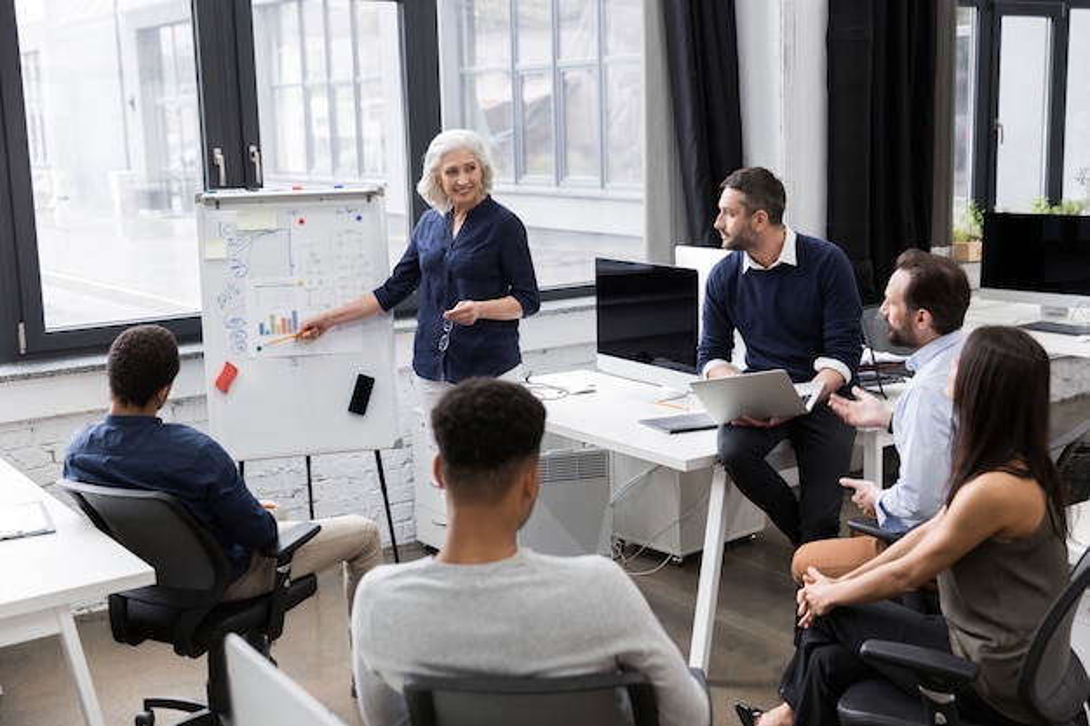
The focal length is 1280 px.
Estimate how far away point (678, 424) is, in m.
3.722
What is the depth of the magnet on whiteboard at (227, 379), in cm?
396.1
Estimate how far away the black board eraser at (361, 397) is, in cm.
406.2
